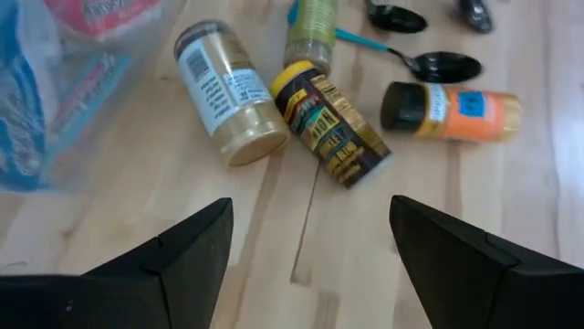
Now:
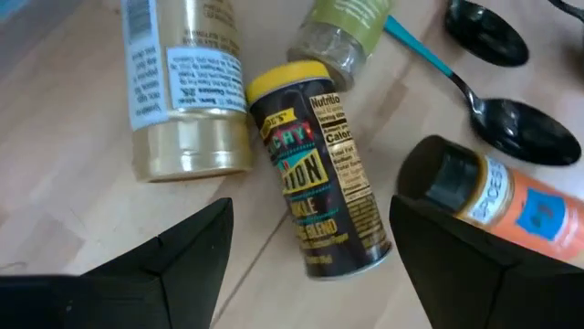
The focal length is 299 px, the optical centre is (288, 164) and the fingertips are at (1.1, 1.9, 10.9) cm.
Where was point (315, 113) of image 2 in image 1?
[316, 88]
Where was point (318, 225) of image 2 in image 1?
[344, 148]
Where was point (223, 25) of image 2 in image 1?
[244, 56]
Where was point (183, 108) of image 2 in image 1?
[244, 102]
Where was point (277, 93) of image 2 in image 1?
[291, 83]
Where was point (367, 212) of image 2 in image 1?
[369, 133]
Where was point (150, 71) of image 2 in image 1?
[216, 90]
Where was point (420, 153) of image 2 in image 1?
[389, 95]
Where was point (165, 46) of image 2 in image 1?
[220, 74]
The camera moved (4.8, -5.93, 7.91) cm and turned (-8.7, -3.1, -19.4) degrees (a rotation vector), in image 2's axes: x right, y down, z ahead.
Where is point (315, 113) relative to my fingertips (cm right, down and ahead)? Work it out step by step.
Match in image 1: (316, 88)
Lens distortion: small
Without the rotation = (316, 88) rotated by (8.7, 3.1, 19.4) degrees = (367, 55)
Disparity in y = 55 − 113 = -58 px
Pixels from centre = 55 − 164 = -109 px
Depth = (focal length × move down − pixels from centre × move ahead) / disparity = (299 × (-5.93) − (-109) × 7.91) / (-58) = (-1773.07 − (-862.19)) / (-58) = -910.88 / (-58) = 15.7 cm
Right of the camera = (x − centre x) × depth / focal length = (315 − 288) × 15.7 / 299 = 1.4 cm
Down from the camera = (y − centre y) × depth / focal length = (113 − 164) × 15.7 / 299 = -2.7 cm
From the fingertips = (right, down, depth) − fingertips = (1.4, -2.7, 15.7) − (1.1, 1.9, 10.9) = (0.3, -4.6, 4.8) cm
Between the fingers? no
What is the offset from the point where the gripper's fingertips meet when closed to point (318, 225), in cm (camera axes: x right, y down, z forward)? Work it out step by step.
Match in image 1: (344, 148)
Lens distortion: small
Without the rotation = (344, 148) rotated by (8.7, 3.1, 19.4) degrees = (372, 125)
Disparity in y = 125 − 225 = -100 px
Pixels from centre = 125 − 164 = -39 px
Depth = (focal length × move down − pixels from centre × move ahead) / disparity = (299 × (-5.93) − (-39) × 7.91) / (-100) = (-1773.07 − (-308.49)) / (-100) = -1464.58 / (-100) = 14.6 cm
Right of the camera = (x − centre x) × depth / focal length = (318 − 288) × 14.6 / 299 = 1.5 cm
Down from the camera = (y − centre y) × depth / focal length = (225 − 164) × 14.6 / 299 = 3.0 cm
From the fingertips = (right, down, depth) − fingertips = (1.5, 3.0, 14.6) − (1.1, 1.9, 10.9) = (0.4, 1.1, 3.7) cm
Between the fingers? no
